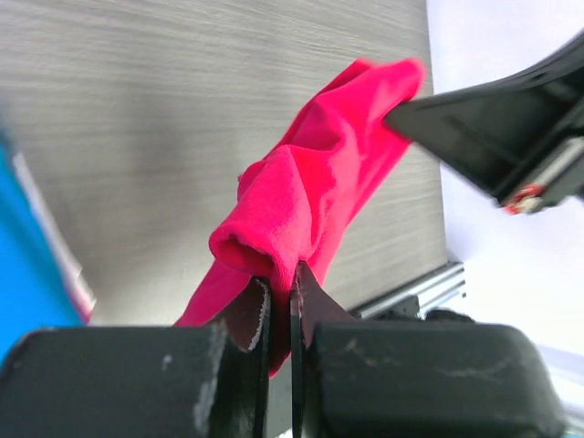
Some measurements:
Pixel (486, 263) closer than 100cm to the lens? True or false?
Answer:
True.
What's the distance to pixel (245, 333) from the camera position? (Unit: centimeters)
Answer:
The camera is 7.4cm from pixel (245, 333).
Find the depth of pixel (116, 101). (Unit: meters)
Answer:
About 0.349m from the camera.
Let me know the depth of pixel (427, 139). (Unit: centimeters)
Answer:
21.9cm or so.
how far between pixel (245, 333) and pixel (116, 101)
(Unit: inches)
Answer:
13.7in
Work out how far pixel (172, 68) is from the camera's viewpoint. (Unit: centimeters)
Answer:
Approximately 38.6cm.
